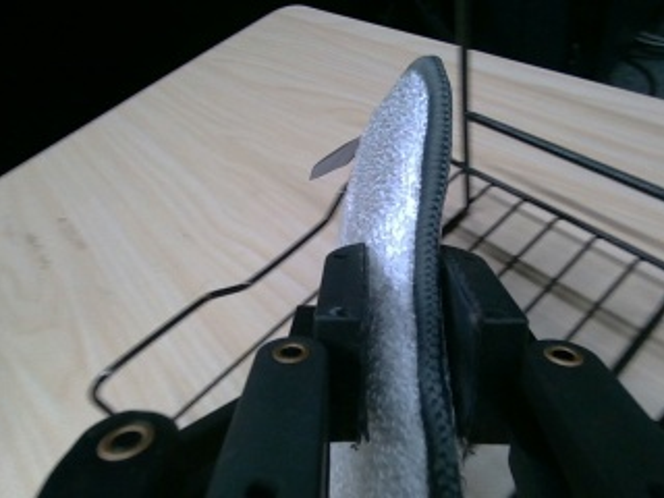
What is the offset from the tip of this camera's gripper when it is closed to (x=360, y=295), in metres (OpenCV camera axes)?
(-0.010, 0.002, -0.031)

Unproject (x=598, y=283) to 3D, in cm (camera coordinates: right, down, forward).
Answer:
(12.3, 1.6, 20.1)

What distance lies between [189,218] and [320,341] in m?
0.252

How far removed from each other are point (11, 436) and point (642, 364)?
0.298 metres

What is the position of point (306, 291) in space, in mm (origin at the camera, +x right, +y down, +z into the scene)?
(-13, 23, 243)

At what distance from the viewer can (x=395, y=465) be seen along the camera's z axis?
0.076 metres

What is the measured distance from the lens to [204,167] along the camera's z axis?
1.114ft

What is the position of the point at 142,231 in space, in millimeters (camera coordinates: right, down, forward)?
(-127, -12, 310)

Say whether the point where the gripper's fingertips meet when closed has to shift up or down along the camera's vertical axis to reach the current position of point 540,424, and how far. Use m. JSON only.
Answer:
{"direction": "down", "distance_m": 0.017}

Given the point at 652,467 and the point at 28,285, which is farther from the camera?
the point at 28,285

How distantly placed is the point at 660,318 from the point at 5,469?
0.309 m

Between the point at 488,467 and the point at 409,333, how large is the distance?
11.7 cm

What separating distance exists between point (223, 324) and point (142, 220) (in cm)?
12.0

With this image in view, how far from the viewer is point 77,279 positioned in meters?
0.298

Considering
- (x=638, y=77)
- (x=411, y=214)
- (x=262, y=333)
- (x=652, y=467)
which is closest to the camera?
(x=652, y=467)

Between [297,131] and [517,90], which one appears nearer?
[517,90]

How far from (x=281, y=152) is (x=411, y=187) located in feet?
0.789

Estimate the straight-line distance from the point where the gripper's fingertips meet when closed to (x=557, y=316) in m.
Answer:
0.123

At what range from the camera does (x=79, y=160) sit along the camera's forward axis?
39.3cm

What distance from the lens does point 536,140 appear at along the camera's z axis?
0.176 m

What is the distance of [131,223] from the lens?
320 mm

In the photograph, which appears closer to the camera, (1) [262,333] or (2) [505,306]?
(2) [505,306]

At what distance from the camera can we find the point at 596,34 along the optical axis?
3.790 feet

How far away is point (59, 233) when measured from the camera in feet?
1.100

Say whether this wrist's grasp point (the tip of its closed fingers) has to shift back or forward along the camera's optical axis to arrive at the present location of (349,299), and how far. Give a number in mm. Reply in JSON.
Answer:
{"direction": "back", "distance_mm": 33}

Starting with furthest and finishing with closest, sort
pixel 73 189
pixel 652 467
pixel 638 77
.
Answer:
pixel 638 77, pixel 73 189, pixel 652 467

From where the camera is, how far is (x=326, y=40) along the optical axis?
418mm
